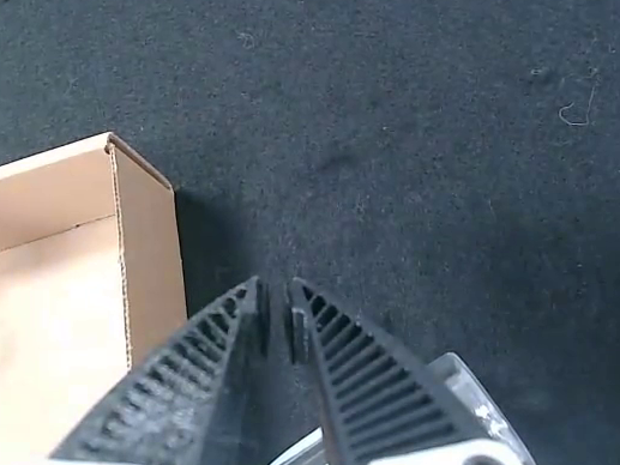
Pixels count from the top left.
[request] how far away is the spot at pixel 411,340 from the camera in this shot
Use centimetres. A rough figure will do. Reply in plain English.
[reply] Looking through the camera, the spot at pixel 411,340 is about 22 centimetres away.
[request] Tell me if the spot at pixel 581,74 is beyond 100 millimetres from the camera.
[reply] yes
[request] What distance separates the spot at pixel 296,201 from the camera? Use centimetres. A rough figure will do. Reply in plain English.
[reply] The camera is separated from the spot at pixel 296,201 by 25 centimetres.
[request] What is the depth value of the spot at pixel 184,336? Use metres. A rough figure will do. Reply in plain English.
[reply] Relative to the camera, the spot at pixel 184,336 sits at a depth of 0.11 metres.
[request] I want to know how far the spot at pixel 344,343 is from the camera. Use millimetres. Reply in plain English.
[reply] The spot at pixel 344,343 is at a depth of 109 millimetres.
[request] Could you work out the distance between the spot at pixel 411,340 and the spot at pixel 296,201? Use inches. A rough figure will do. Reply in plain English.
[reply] The direct distance between the spot at pixel 411,340 and the spot at pixel 296,201 works out to 3 inches.
